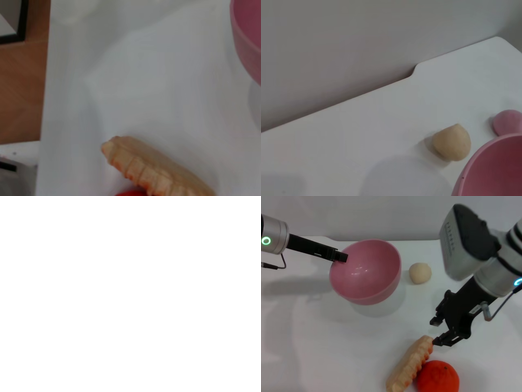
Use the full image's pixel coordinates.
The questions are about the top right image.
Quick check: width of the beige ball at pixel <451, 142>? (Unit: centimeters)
Something like 5.5 centimeters.
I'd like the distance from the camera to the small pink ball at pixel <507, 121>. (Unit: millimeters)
That's 456 millimeters.
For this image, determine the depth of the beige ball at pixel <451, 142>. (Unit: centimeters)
Around 36.5 centimeters.
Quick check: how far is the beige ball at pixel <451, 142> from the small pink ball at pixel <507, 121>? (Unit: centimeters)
The distance is about 15.5 centimeters.
